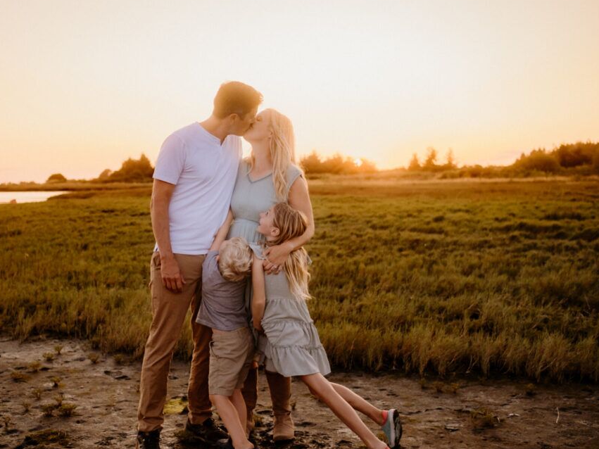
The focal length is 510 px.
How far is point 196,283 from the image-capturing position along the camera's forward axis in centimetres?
397

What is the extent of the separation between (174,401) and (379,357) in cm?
246

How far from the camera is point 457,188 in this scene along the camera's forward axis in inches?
1437

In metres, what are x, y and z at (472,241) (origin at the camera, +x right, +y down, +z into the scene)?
(5.26, 0.53, 15.72)

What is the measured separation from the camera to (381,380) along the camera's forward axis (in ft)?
18.9

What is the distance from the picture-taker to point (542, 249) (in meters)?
14.2

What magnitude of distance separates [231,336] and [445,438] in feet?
6.62

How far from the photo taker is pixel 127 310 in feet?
25.5

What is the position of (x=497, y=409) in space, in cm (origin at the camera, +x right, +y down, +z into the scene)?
(191, 178, 496)

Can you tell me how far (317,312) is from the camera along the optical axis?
7.86 m

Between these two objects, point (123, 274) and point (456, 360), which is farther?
point (123, 274)

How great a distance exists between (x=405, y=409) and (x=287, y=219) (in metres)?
2.46

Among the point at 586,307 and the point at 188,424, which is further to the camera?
the point at 586,307

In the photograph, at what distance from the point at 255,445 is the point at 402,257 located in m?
10.2

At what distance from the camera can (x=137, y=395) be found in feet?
16.8

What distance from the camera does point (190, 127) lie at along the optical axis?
12.5 ft

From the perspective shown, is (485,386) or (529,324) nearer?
(485,386)

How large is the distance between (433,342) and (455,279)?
4.81m

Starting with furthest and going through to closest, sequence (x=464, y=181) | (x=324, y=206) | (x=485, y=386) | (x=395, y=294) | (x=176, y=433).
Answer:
1. (x=464, y=181)
2. (x=324, y=206)
3. (x=395, y=294)
4. (x=485, y=386)
5. (x=176, y=433)

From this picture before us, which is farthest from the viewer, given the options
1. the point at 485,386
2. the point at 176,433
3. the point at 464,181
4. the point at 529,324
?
the point at 464,181

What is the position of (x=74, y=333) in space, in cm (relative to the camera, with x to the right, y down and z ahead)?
(-326, 157, 719)

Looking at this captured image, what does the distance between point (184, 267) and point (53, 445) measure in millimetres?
1799

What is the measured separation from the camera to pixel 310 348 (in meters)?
3.88
